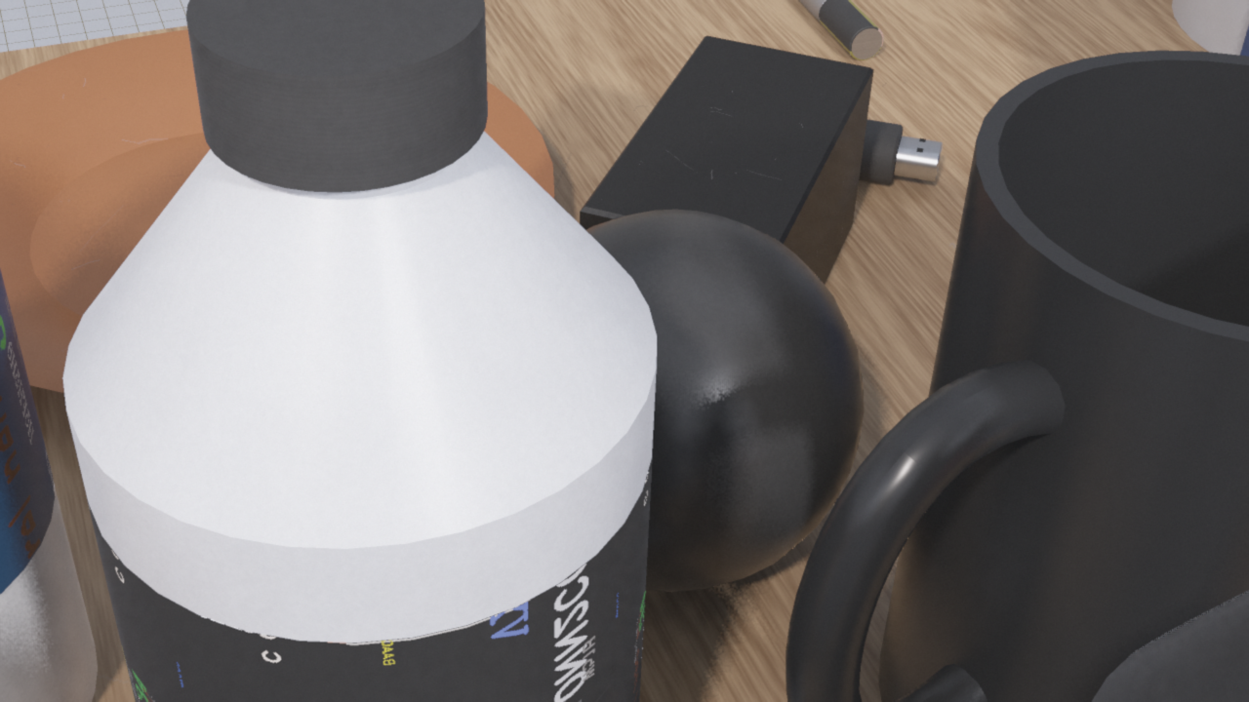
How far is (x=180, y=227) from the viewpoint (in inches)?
6.93

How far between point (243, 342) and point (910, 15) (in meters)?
0.352

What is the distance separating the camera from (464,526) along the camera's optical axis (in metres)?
0.170

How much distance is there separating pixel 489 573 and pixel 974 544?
8.7 cm

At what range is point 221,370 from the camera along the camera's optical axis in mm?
169

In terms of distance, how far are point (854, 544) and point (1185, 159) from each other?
0.095 metres

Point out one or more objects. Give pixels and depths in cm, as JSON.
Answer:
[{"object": "bottle", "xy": [365, 389], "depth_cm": 16.8}]

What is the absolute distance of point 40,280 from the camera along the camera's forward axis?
362 millimetres

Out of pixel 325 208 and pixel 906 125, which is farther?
pixel 906 125

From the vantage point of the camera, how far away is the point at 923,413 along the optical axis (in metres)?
0.201

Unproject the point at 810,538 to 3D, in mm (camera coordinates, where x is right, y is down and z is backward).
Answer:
(35, 35, -311)

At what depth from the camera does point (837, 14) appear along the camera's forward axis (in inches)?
18.21

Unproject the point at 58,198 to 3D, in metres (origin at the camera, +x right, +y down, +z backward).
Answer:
(-0.133, -0.036, -0.387)

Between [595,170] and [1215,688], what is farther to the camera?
[595,170]

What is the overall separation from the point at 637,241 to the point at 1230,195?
3.68 inches

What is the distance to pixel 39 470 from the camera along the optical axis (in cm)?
24.7

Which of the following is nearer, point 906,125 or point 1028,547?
point 1028,547

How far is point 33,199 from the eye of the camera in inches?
15.11
